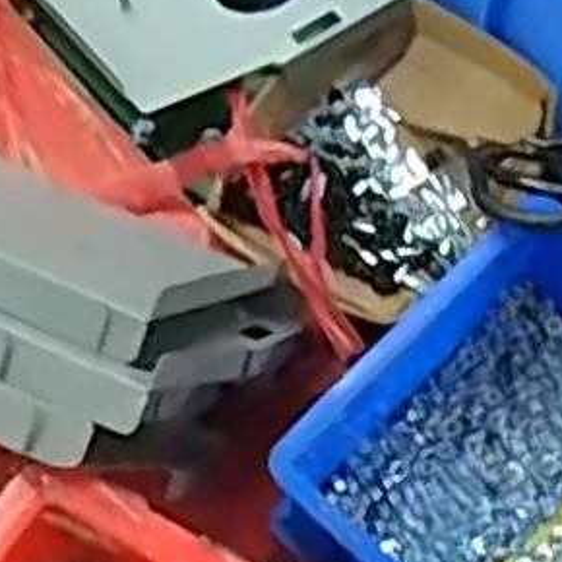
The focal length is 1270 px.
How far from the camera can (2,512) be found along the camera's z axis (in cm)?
49.8

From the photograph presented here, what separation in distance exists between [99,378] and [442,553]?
204 millimetres

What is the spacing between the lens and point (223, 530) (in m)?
0.619

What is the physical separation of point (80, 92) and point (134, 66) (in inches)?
1.87

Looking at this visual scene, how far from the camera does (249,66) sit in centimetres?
71.0

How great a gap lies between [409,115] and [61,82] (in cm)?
20.5

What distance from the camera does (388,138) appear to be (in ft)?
2.355

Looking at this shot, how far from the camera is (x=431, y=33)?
72.8cm

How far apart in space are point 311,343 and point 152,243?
0.105 meters

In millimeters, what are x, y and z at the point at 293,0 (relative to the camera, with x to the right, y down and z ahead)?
(7, -157, 723)

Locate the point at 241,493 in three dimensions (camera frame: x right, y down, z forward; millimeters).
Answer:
(-20, 106, 627)

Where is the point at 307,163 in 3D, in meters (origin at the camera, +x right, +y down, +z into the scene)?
(0.014, -0.063, 0.695)

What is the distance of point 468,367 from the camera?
25.61 inches

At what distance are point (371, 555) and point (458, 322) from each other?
16.1cm

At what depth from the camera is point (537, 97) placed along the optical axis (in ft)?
2.281

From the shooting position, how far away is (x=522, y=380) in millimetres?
645

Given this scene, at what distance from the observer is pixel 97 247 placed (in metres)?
0.668
